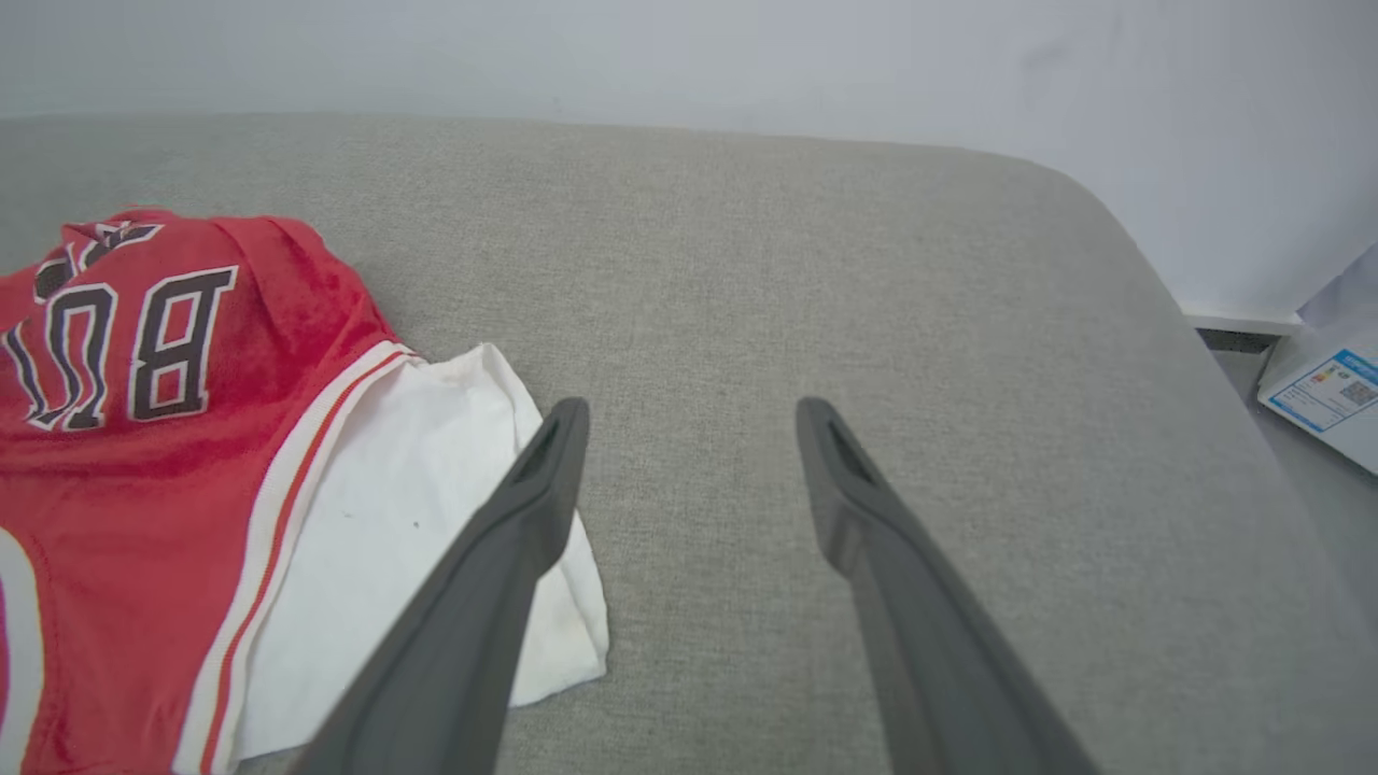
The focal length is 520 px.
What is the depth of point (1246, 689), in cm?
18.1
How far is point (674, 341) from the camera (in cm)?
25.7
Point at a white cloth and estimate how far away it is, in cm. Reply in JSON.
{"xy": [443, 423], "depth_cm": 21.7}
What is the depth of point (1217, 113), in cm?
49.1
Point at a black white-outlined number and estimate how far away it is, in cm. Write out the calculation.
Pixel: (179, 356)
Edge pixels: (160, 417), (193, 273)
Apparent size = sqrt((193 - 160)^2 + (417 - 273)^2) = 148 px
Real size: about 5.9 cm
Distance = focal length * real size / apparent size = 520 * 5.9 / 148 = 20.7 cm
